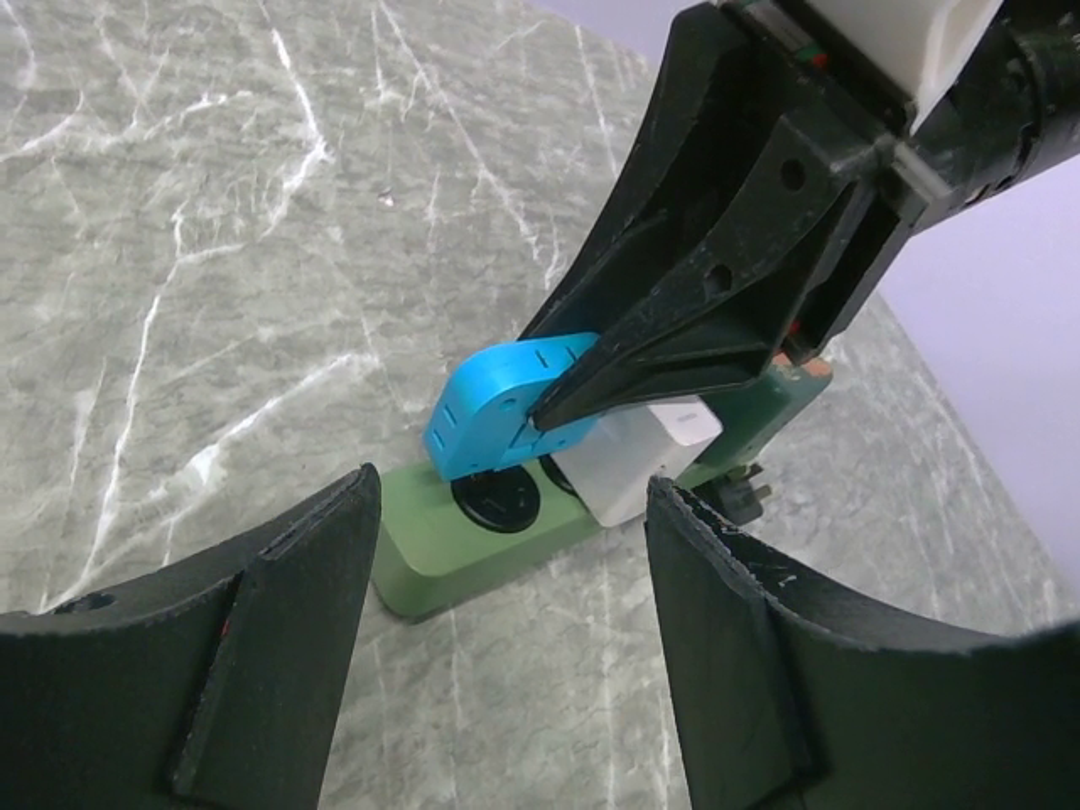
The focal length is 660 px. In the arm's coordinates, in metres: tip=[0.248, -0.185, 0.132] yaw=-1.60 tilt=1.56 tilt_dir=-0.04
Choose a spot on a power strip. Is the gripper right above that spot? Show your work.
Power strip: pixel (473, 544)
Where the gripper would land: (331, 640)
Error right in the image ~ 0.033 m
Error up in the image ~ 0.031 m
Image right, in the arm's axes = (cos(yaw), sin(yaw)) = (cos(-1.60), sin(-1.60)) = (-0.029, -1.000)
Image up, in the arm's axes = (-sin(yaw), cos(yaw)) = (1.000, -0.029)
Move = error right * image right + error up * image up = 0.033 * (-0.029, -1.000) + 0.031 * (1.000, -0.029) = (0.030, -0.034) m
New position = tip + move = (0.248, -0.185) + (0.030, -0.034) = (0.278, -0.219) m
Length of the move = sqrt(0.030**2 + (-0.034)**2) = 0.045 m
Lined up (within 0.02 m)? 0.045 >= 0.02, so no
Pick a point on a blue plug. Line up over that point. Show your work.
Blue plug: pixel (498, 405)
Where the gripper would land: (331, 640)
Error right in the image ~ 0.011 m
Error up in the image ~ 0.048 m
Image right, in the arm's axes = (cos(yaw), sin(yaw)) = (cos(-1.60), sin(-1.60)) = (-0.029, -1.000)
Image up, in the arm's axes = (-sin(yaw), cos(yaw)) = (1.000, -0.029)
Move = error right * image right + error up * image up = 0.011 * (-0.029, -1.000) + 0.048 * (1.000, -0.029) = (0.048, -0.012) m
New position = tip + move = (0.248, -0.185) + (0.048, -0.012) = (0.296, -0.197) m
Length of the move = sqrt(0.048**2 + (-0.012)**2) = 0.049 m
Already lined up (within 0.02 m)? 0.049 >= 0.02, so no
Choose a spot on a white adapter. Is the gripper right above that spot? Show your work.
White adapter: pixel (635, 458)
Where the gripper would land: (331, 640)
Error right in the image ~ 0.071 m
Error up in the image ~ 0.056 m
Image right, in the arm's axes = (cos(yaw), sin(yaw)) = (cos(-1.60), sin(-1.60)) = (-0.029, -1.000)
Image up, in the arm's axes = (-sin(yaw), cos(yaw)) = (1.000, -0.029)
Move = error right * image right + error up * image up = 0.071 * (-0.029, -1.000) + 0.056 * (1.000, -0.029) = (0.054, -0.073) m
New position = tip + move = (0.248, -0.185) + (0.054, -0.073) = (0.302, -0.258) m
Length of the move = sqrt(0.054**2 + (-0.073)**2) = 0.091 m
Lined up (within 0.02 m)? 0.091 >= 0.02, so no
